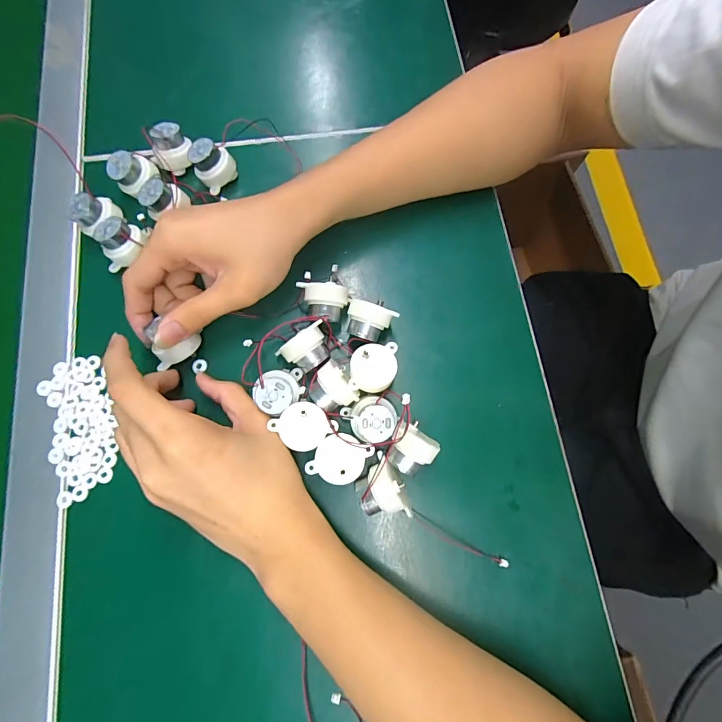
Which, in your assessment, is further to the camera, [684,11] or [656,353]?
[656,353]

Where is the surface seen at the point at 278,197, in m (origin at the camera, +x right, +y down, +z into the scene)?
(-0.055, -0.109, 0.257)

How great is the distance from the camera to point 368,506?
246 mm

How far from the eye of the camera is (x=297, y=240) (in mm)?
270

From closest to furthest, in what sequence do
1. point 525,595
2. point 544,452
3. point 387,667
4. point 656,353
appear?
point 387,667 → point 525,595 → point 544,452 → point 656,353

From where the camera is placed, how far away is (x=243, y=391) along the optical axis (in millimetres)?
268

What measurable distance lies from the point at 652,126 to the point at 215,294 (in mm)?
312

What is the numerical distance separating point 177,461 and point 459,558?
18.7 centimetres

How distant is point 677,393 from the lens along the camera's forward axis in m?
0.328

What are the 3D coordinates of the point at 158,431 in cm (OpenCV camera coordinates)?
(-10.5, 3.6, 20.0)

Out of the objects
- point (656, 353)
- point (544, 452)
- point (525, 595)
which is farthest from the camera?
point (656, 353)

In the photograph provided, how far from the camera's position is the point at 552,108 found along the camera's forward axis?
287 millimetres

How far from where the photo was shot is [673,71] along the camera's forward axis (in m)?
0.228

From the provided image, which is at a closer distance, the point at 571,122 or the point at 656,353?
the point at 571,122

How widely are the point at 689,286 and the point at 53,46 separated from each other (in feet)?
2.203

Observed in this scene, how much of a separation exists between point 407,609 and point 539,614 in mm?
93

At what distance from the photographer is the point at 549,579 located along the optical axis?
25.1 centimetres

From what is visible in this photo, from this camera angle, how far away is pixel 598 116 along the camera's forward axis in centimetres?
28.8

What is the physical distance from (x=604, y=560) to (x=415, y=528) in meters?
0.299

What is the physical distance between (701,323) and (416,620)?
0.963 ft

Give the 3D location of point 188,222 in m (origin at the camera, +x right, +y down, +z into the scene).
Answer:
(-0.108, -0.086, 0.241)

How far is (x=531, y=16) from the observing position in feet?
2.522

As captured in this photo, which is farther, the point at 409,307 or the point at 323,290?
the point at 409,307
